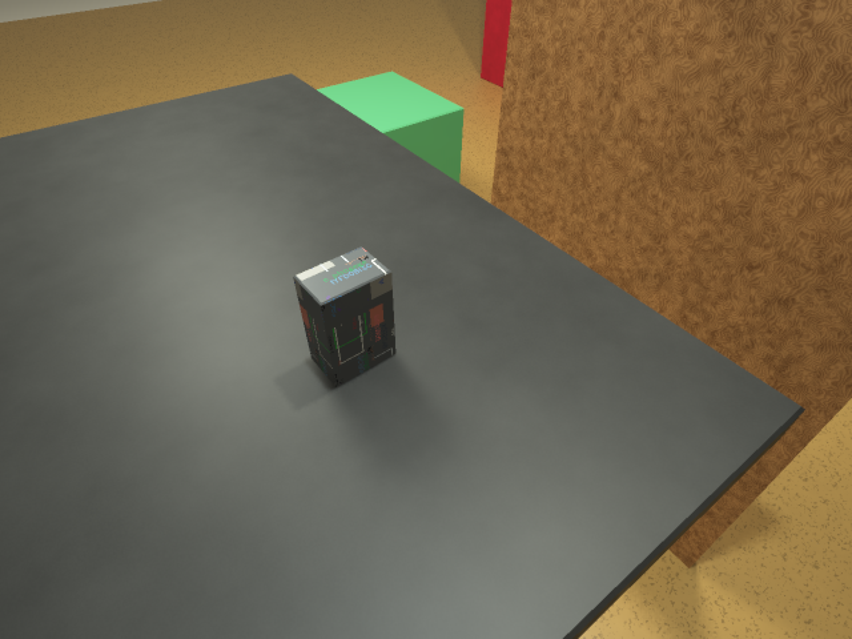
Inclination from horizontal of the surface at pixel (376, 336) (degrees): 90 degrees
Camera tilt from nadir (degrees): 46 degrees
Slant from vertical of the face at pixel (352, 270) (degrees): 90 degrees
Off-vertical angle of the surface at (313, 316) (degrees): 0 degrees
